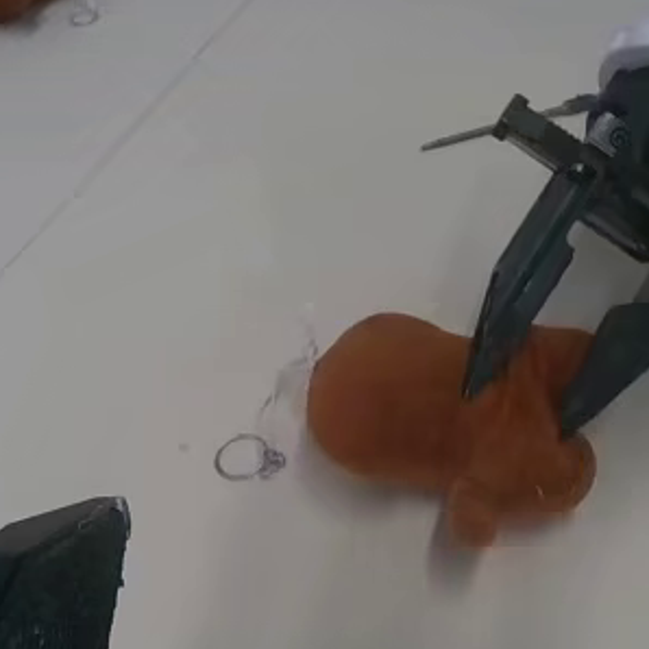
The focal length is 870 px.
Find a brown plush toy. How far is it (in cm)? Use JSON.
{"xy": [388, 414], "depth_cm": 25.6}
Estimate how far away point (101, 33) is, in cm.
50.0
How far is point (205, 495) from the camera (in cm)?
28.6
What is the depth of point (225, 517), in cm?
28.0
